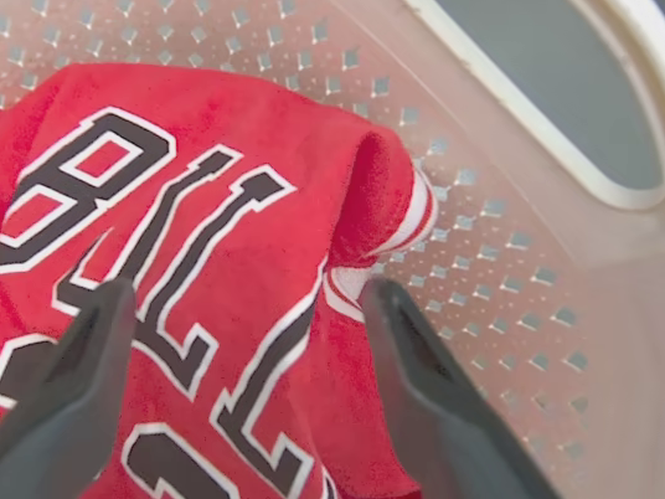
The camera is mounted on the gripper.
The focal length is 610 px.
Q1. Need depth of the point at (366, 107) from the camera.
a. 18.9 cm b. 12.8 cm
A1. a. 18.9 cm

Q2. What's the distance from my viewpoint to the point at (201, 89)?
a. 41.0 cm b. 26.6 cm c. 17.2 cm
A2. c. 17.2 cm

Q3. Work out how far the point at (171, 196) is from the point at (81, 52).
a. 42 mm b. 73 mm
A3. b. 73 mm

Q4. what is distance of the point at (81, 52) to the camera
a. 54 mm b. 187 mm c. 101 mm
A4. b. 187 mm

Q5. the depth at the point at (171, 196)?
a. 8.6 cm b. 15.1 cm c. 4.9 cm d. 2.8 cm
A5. b. 15.1 cm

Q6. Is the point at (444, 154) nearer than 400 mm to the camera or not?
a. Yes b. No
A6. a. Yes

